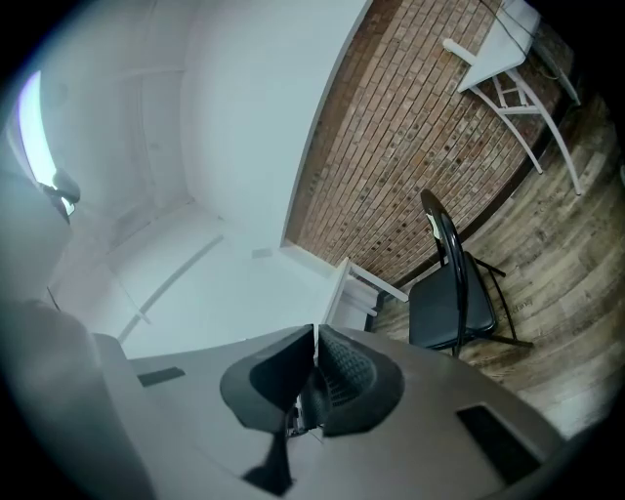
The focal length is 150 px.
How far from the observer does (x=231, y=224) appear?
1691 millimetres

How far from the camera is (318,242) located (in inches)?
61.07

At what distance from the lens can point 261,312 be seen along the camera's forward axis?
1232mm

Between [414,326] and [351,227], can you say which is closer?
[414,326]

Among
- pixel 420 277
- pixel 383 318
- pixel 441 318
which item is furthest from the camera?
pixel 383 318

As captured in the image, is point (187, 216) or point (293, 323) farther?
point (187, 216)

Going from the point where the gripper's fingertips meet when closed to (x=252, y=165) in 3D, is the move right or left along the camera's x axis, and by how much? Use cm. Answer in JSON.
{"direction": "left", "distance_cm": 53.7}

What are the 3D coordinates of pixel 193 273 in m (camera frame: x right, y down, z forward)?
(-1.236, 0.223, 1.213)

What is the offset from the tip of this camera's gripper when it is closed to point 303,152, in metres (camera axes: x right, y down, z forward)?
(-0.088, -0.734, 0.790)

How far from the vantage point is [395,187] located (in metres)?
0.91

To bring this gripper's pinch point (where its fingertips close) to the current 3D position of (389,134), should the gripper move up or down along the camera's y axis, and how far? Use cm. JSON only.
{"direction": "up", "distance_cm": 78.6}

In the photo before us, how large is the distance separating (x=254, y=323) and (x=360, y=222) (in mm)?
1282

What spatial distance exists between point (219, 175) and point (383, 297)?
2.31 metres

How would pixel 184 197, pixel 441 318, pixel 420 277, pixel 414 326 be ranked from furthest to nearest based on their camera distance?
pixel 184 197 → pixel 420 277 → pixel 414 326 → pixel 441 318

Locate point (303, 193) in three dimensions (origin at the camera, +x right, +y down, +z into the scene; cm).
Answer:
(-12.3, -51.5, 125.1)

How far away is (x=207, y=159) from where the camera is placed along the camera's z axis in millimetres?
1186

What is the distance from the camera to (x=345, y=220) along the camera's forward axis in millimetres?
1253

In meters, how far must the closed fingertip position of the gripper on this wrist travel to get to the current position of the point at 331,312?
0.88

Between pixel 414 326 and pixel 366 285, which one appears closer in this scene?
pixel 414 326

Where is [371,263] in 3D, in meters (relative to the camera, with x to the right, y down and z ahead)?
(0.552, 0.117, 1.435)

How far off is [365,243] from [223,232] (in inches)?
63.22

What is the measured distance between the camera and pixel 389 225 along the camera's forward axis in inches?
43.74

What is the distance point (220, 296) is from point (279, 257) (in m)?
0.73

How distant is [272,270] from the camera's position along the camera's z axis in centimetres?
150.0

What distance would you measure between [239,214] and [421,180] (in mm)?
1734

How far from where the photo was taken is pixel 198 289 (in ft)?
3.79

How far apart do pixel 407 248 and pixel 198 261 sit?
6.698ft
